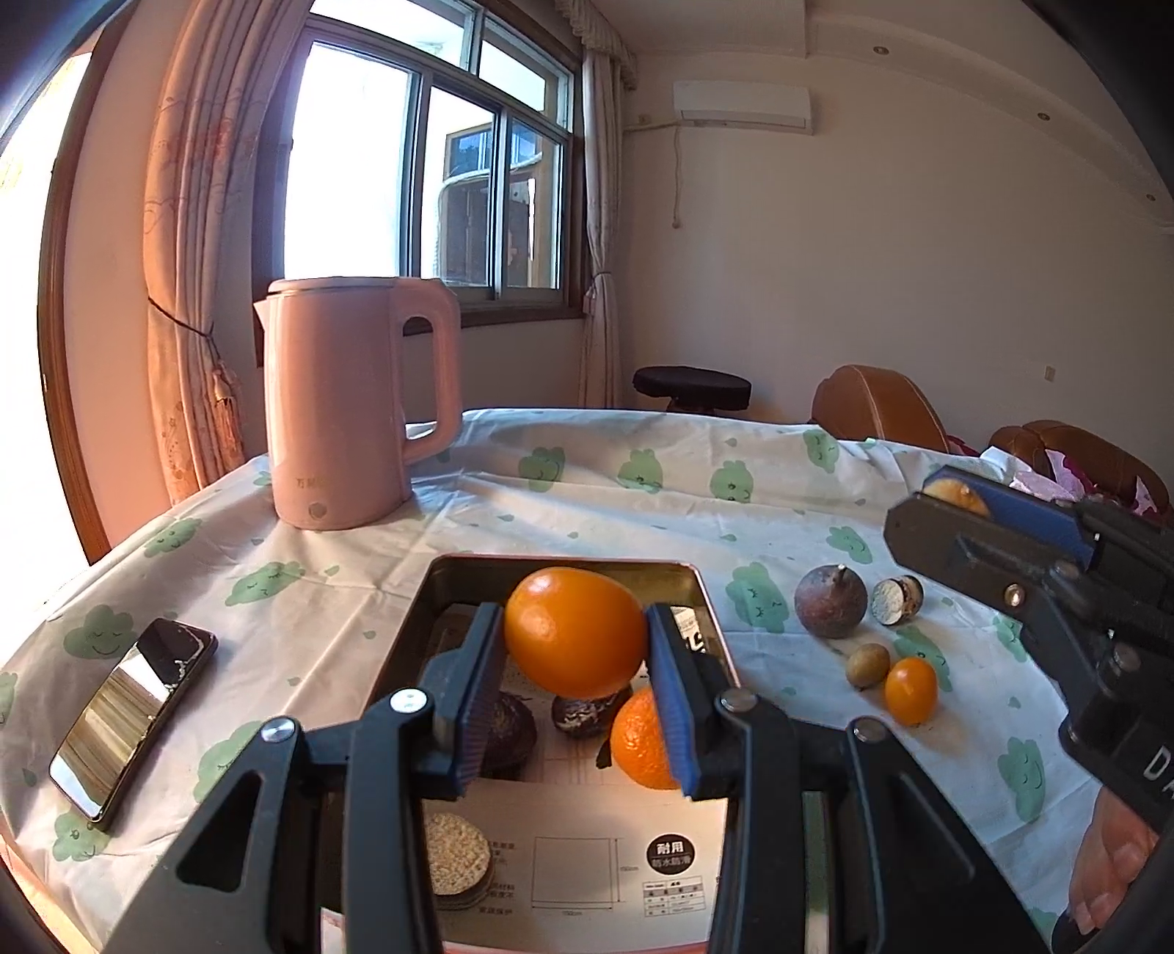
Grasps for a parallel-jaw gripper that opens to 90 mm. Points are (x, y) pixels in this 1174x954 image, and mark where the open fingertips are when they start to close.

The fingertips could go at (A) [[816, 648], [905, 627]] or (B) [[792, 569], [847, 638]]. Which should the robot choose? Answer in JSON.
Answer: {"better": "B", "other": "misses"}

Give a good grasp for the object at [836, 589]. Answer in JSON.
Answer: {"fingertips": [[790, 611], [878, 596]]}

